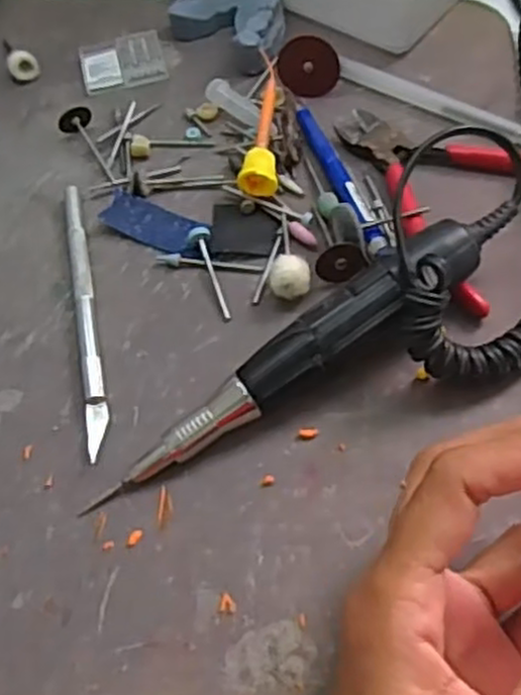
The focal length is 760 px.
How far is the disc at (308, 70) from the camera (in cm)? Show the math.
Edges: (276, 66), (340, 66)
Real span across the line of sight: about 3.3 cm
Span in the image = 340 - 276 = 64 px
Depth = focal length * real span / span in the image = 760 * 3.3 / 64 = 39.2 cm
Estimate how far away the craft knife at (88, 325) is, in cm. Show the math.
Edges: (71, 185), (97, 461)
Real span across the line of sight: about 11.8 cm
Span in the image = sqrt((97 - 71)^2 + (461 - 185)^2) = 277 px
Depth = focal length * real span / span in the image = 760 * 11.8 / 277 = 32.4 cm
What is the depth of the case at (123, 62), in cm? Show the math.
Edges: (81, 72), (164, 53)
Real span across the line of sight: about 4.7 cm
Span in the image = sqrt((164 - 81)^2 + (72 - 53)^2) = 85 px
Depth = focal length * real span / span in the image = 760 * 4.7 / 85 = 42.0 cm
